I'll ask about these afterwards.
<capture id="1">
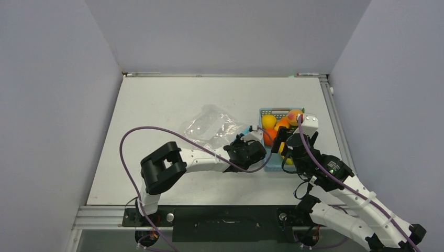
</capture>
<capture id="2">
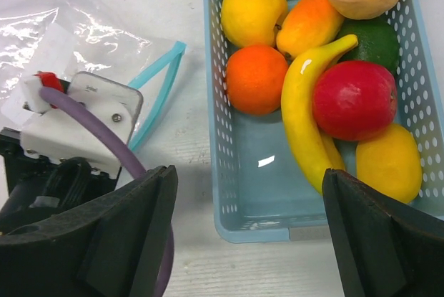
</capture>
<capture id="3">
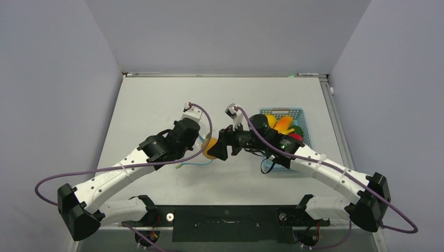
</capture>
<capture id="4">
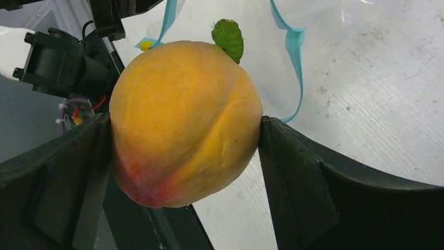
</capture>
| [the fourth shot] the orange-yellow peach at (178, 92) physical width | 68mm |
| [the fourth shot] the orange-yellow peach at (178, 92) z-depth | 120mm |
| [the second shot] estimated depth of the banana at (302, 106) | 299mm |
